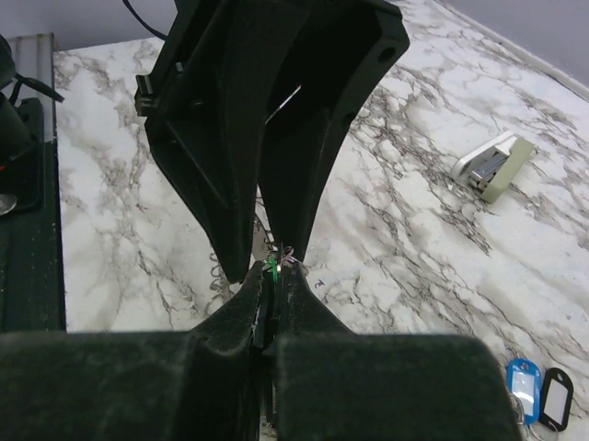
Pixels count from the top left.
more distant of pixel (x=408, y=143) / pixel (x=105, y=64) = pixel (x=105, y=64)
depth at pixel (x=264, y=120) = 13.5cm
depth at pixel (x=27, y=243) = 33.8cm
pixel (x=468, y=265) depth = 34.1cm
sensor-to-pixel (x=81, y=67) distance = 52.7cm
